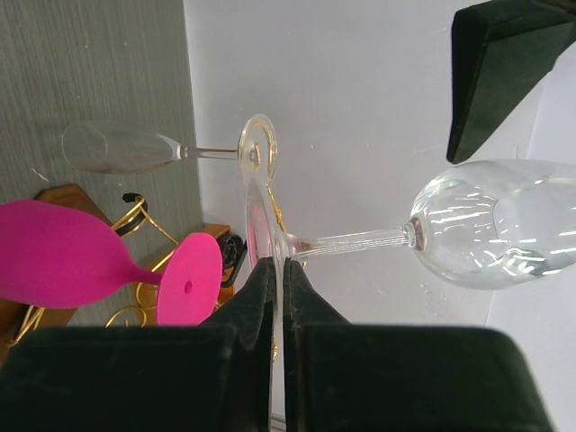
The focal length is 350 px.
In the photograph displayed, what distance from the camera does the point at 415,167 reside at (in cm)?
61.5

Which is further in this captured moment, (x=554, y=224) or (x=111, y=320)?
(x=111, y=320)

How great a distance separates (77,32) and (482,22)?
46.3 cm

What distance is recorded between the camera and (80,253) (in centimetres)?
24.9

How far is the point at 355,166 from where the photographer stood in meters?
0.65

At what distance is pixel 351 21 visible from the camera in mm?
568

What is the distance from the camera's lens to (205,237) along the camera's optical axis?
9.64 inches

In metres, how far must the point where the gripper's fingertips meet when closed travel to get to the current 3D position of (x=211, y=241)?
0.12

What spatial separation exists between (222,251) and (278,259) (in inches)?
23.92

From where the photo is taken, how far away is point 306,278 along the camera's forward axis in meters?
0.11

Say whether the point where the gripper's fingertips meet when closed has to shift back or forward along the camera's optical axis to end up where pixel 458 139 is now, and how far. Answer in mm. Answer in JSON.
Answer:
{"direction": "forward", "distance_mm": 48}

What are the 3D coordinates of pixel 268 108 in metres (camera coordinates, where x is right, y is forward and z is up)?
(-0.027, 0.659, 0.208)

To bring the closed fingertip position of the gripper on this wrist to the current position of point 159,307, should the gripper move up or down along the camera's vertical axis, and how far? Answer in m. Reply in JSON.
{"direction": "down", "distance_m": 0.033}

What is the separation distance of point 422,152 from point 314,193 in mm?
207

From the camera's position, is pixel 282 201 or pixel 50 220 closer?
pixel 50 220

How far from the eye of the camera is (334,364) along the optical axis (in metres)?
0.03

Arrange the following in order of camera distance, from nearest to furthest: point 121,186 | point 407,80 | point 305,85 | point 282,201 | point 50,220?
point 50,220 < point 121,186 < point 407,80 < point 305,85 < point 282,201

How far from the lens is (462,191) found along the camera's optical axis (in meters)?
0.17

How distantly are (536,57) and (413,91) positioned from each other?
429mm

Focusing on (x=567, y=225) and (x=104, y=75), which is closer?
(x=567, y=225)

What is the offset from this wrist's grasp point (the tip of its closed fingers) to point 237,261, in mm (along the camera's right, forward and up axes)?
(-98, 624, -72)

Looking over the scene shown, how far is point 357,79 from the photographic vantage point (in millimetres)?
596

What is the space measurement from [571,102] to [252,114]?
50.8cm

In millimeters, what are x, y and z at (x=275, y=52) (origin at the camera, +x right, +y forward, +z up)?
(-13, 620, 295)

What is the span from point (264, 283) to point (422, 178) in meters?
0.58

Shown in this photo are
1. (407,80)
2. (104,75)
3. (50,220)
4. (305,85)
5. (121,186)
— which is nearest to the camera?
(50,220)

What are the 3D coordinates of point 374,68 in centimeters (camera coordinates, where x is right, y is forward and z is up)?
(15.2, 58.1, 25.0)
